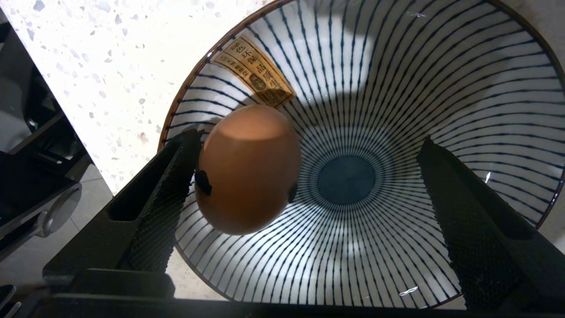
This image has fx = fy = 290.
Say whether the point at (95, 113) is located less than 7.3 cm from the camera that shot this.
no
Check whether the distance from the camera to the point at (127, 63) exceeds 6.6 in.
no
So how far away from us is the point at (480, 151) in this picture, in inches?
Estimated at 5.4 in.
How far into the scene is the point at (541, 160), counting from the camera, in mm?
128 mm.
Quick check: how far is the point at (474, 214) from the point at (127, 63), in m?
It's about 0.149 m.
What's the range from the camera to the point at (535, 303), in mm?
63 mm from the camera.
